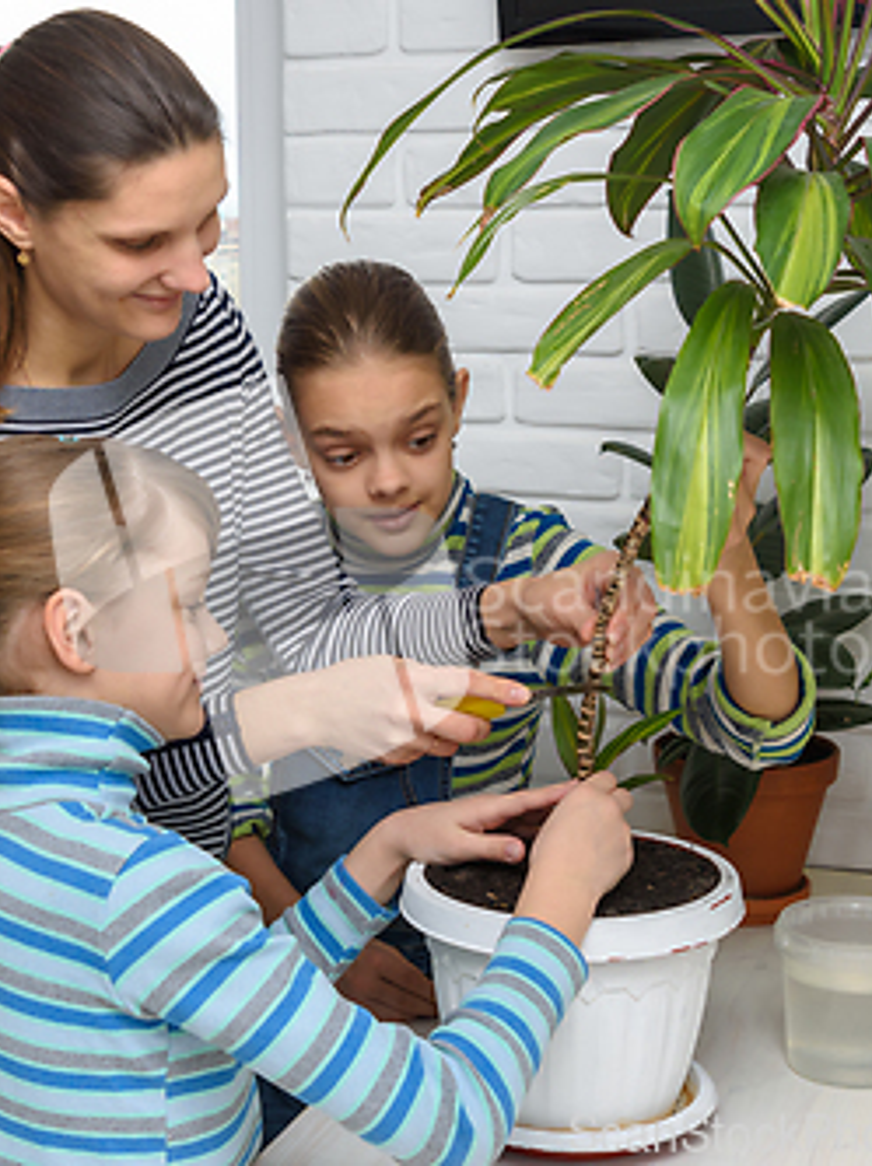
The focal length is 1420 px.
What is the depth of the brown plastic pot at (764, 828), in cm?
143.8
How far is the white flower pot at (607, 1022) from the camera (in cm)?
96.2
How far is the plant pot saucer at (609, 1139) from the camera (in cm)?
97.6
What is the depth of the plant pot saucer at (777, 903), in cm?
143.6
